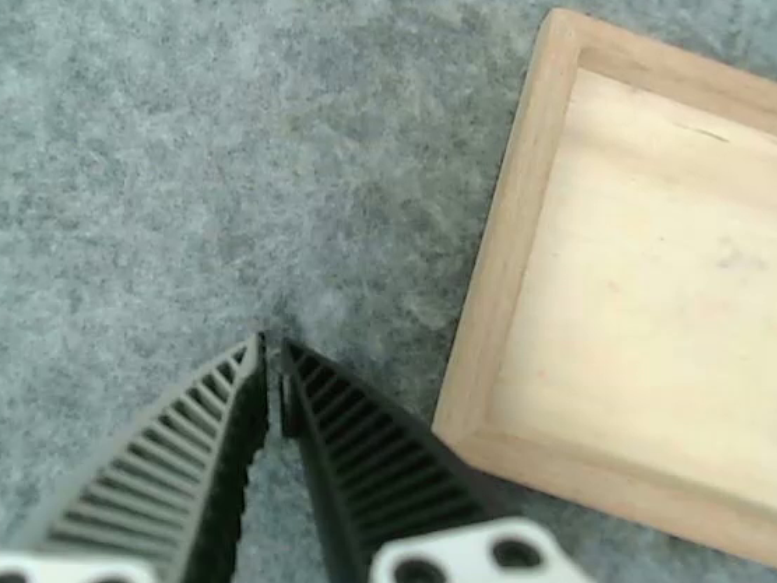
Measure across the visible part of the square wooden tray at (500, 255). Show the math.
Real size ≈ 12.3 cm
Opposite edges: (603, 510), (725, 64)
Size in the image = sqrt((725 - 603)^2 + (510 - 64)^2) = 462 px
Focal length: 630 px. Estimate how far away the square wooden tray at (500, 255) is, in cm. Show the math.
Depth = focal length * real size / size in the image = 630 * 12.3 / 462 = 16.8 cm
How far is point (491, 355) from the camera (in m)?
0.156
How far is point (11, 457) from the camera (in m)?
0.156
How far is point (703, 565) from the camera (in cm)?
15.8
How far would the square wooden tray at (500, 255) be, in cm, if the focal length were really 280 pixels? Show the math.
Depth = focal length * real size / size in the image = 280 * 12.3 / 462 = 7.5 cm
